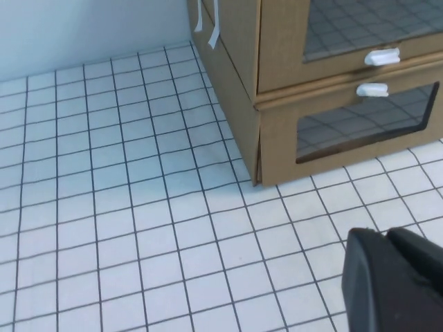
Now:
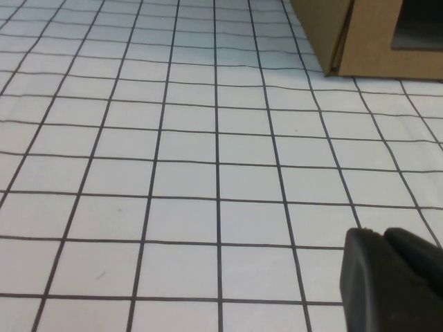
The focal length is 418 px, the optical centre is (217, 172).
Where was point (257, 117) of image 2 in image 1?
[210, 252]
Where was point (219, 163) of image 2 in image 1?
[191, 313]
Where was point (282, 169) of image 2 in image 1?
[236, 305]
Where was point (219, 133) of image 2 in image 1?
[185, 281]
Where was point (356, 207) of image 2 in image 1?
[290, 329]
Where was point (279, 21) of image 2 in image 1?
[208, 121]
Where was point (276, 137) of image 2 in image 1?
[227, 271]
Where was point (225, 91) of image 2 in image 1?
[181, 229]
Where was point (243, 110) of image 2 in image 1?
[199, 247]
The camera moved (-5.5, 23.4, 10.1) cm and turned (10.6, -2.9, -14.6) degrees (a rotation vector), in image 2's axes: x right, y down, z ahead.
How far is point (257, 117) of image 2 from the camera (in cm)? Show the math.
In image 1: (210, 252)
Lens distortion: small
Corrected for the turn = (210, 252) rotated by (-10.6, 2.9, 14.6) degrees = (200, 333)
Disparity in y = 333 - 117 = 216 px
Pixels from centre = 333 - 172 = 161 px
Depth = (focal length * move down - pixels from centre * move ahead) / disparity = (418 * 23.4 - 161 * 10.1) / 216 = (9781.2 - 1626.1) / 216 = 8155.1 / 216 = 37.8 cm
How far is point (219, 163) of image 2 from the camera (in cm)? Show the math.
In image 1: (191, 313)
Lens distortion: small
Corrected for the turn = (191, 313) rotated by (-10.6, 2.9, 14.6) degrees = (163, 395)
Disparity in y = 395 - 163 = 232 px
Pixels from centre = 395 - 172 = 223 px
Depth = (focal length * move down - pixels from centre * move ahead) / disparity = (418 * 23.4 - 223 * 10.1) / 232 = (9781.2 - 2252.3) / 232 = 7528.9 / 232 = 32.5 cm
